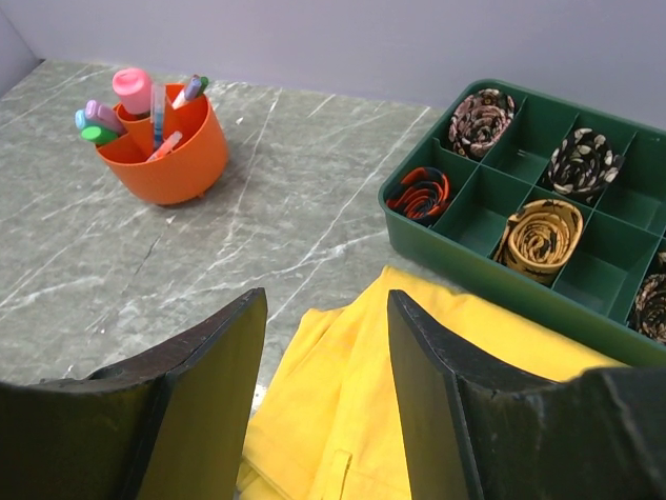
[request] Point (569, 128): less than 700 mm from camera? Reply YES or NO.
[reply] YES
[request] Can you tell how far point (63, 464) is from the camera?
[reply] About 49 mm
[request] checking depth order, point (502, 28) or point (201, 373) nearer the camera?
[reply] Point (201, 373)
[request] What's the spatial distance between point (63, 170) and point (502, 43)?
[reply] About 650 mm
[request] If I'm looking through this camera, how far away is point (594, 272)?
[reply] About 424 mm
